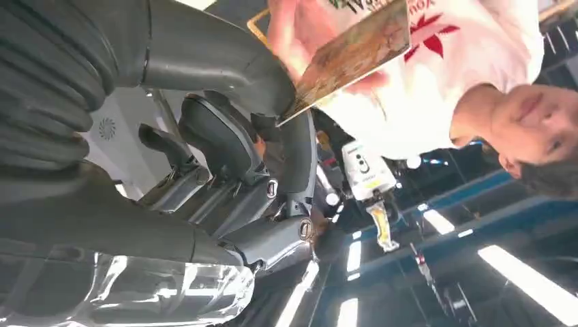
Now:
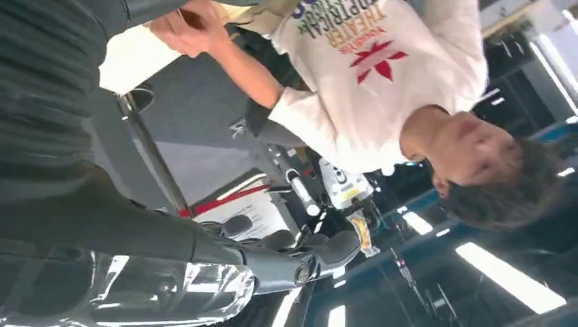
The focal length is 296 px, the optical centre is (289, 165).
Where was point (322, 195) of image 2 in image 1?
[343, 183]
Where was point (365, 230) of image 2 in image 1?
[385, 223]
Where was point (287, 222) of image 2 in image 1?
hidden
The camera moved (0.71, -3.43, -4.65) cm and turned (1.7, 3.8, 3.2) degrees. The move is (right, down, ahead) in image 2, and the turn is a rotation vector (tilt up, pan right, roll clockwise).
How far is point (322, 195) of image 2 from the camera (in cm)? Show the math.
In image 1: (343, 183)
Lens distortion: small
Corrected for the turn = (343, 183) rotated by (-1.7, -3.8, -3.2) degrees = (324, 189)
Parallax in y = 189 - 195 = -6 px, too small to triangulate
Depth: about 212.2 cm
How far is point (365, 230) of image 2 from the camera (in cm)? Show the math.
In image 1: (385, 223)
Lens distortion: small
Corrected for the turn = (385, 223) rotated by (-1.7, -3.8, -3.2) degrees = (367, 226)
Parallax in y = 226 - 230 = -4 px, too small to triangulate
Depth: about 197.0 cm
